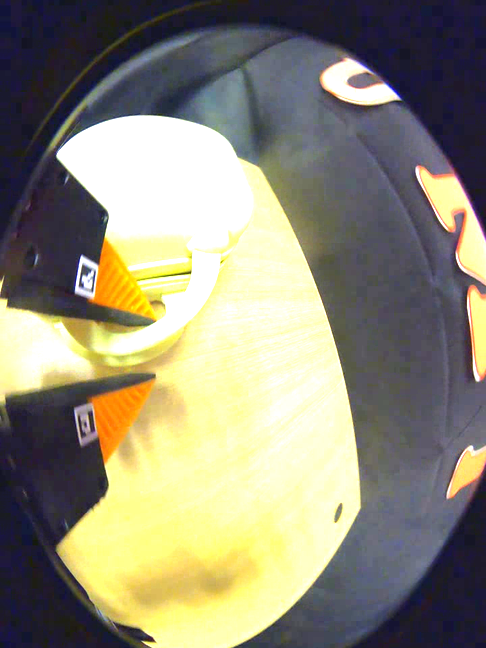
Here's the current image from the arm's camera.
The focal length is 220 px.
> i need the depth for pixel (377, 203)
24.9 cm.
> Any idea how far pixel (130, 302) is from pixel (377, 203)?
40.3 cm.
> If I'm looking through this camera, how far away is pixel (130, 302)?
10.2 cm.
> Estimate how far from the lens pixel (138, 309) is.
11.1 cm.
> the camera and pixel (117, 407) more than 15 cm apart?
No.
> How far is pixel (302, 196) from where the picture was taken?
40.3 cm.
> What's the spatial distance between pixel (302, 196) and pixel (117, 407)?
50.4 cm.
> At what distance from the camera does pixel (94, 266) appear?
6.3 cm.
